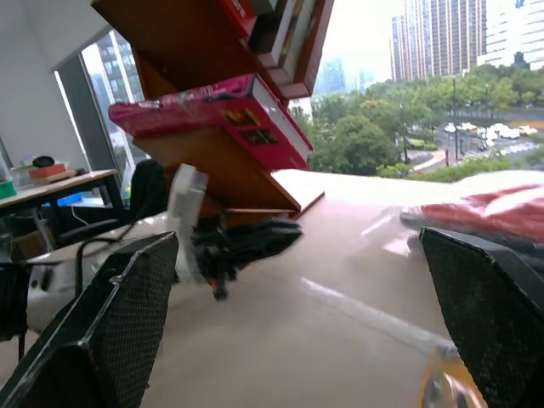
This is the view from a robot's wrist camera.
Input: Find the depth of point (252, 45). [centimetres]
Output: 44.9cm
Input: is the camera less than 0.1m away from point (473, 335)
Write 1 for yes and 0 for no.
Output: 1
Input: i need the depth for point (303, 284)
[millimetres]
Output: 365mm
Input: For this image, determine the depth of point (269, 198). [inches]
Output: 21.6in
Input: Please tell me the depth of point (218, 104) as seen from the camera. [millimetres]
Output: 349mm
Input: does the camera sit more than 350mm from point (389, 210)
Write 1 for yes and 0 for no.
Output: 1
